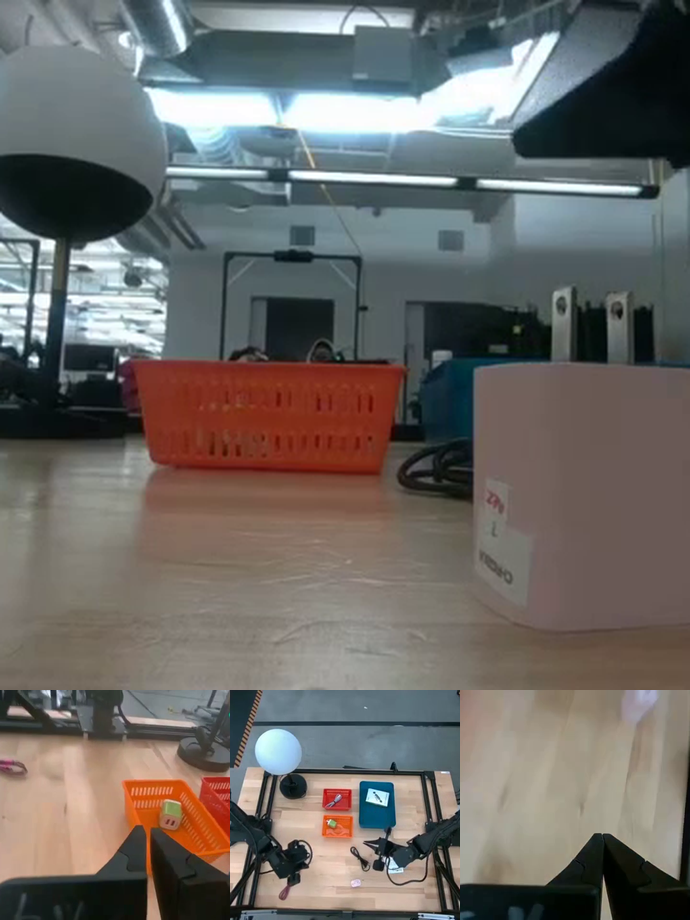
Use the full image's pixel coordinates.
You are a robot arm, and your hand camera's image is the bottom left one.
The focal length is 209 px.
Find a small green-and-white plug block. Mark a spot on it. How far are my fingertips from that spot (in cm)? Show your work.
Where the fingertips would meet: at (153, 839), depth ≈ 10.9 cm
Small green-and-white plug block: at (171, 814), depth ≈ 32.3 cm
Ahead = object depth - fingertip depth = 32.3 - 10.9 = 21.4 cm
Right of the fingertips ≈ 4.7 cm
Down from the fingertips ≈ -0.2 cm
Straight-line distance = √(ahead² + right² + down²) = √(21.4² + 4.7² + (-0.2)²) = 21.9 cm
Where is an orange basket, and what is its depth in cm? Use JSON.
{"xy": [184, 821], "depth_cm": 34.5}
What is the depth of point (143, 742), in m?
0.599
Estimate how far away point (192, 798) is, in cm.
33.1
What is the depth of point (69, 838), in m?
0.294
